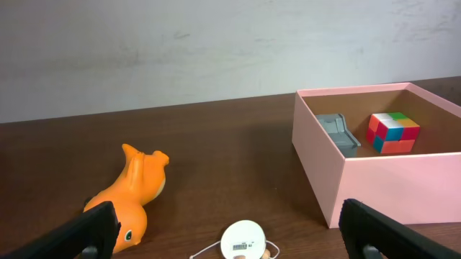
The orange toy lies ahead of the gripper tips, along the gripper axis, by 14.7 centimetres.
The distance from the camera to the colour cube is 36.4 centimetres.
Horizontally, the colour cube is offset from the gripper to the right.
